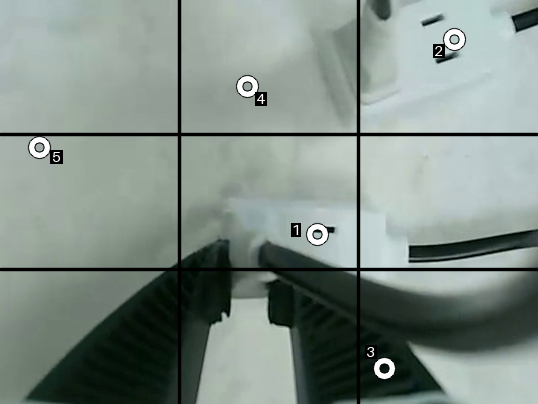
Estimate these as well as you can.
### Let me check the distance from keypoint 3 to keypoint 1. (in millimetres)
58

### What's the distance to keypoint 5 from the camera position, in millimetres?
169

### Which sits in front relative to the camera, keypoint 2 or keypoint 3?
keypoint 3

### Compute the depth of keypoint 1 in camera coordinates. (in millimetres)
144

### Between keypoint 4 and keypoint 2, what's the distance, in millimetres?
66

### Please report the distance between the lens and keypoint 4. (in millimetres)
168

